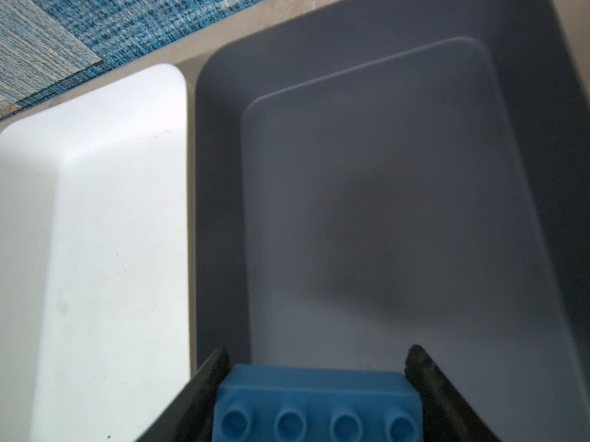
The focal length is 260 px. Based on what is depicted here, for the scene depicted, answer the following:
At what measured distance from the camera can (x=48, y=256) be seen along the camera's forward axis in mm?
239

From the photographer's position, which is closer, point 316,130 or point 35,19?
point 316,130

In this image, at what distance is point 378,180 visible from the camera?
0.155 metres

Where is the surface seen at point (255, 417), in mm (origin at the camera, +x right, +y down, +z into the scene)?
(-10, 47, 67)

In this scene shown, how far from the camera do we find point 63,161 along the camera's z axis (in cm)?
25.4

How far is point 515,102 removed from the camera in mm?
132

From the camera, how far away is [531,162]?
0.409ft

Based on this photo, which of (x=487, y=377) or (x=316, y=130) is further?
(x=316, y=130)

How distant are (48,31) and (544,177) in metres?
0.406

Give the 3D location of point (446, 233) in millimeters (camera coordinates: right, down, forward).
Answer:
(84, 6, 137)

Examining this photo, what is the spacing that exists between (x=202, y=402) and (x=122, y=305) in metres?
0.166

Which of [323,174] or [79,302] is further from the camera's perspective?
[79,302]

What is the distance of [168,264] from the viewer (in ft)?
0.648

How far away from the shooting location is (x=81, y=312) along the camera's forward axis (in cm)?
21.6

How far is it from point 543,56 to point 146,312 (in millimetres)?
273

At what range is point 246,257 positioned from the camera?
0.173 meters

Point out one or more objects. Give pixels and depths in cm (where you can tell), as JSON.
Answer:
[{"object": "blue studded plastic lego brick", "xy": [317, 412]}, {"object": "white rounded plastic tray", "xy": [71, 273], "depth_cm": 22.7}, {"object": "dark grey rounded plastic tray", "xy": [223, 194], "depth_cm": 16.7}]

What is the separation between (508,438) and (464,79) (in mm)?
180
